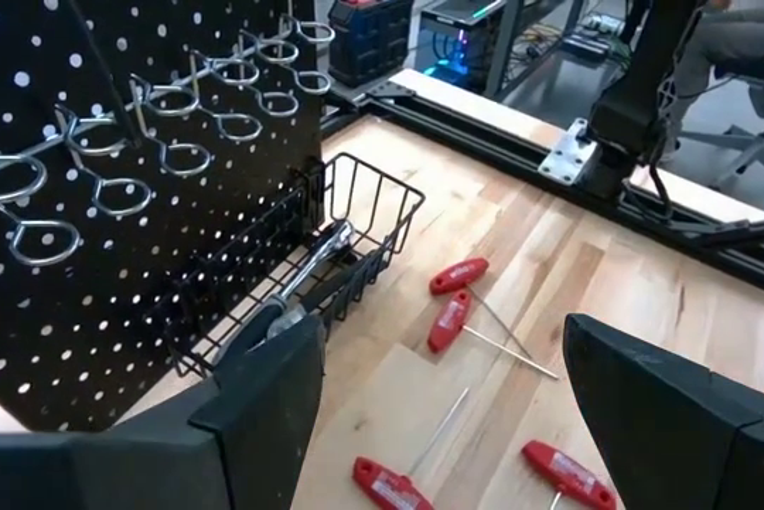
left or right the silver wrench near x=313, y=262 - left
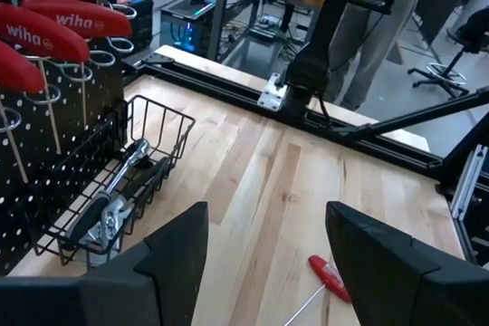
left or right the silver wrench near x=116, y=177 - left
